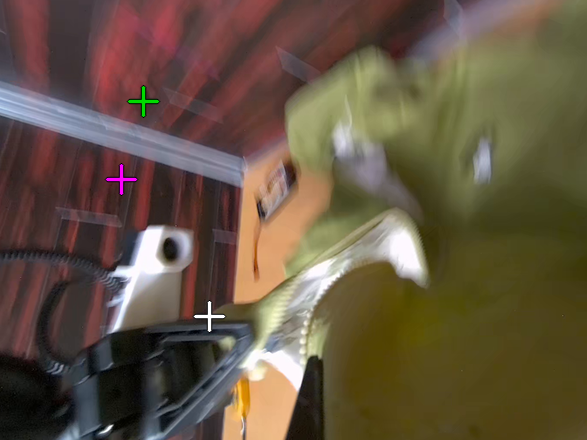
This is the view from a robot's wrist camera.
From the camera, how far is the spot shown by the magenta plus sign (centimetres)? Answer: approx. 75.5cm
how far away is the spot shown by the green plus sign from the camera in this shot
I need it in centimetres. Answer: approx. 61.6cm
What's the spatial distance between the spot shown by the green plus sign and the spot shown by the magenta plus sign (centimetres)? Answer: approx. 22.5cm
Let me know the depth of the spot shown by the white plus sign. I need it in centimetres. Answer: approx. 21.8cm
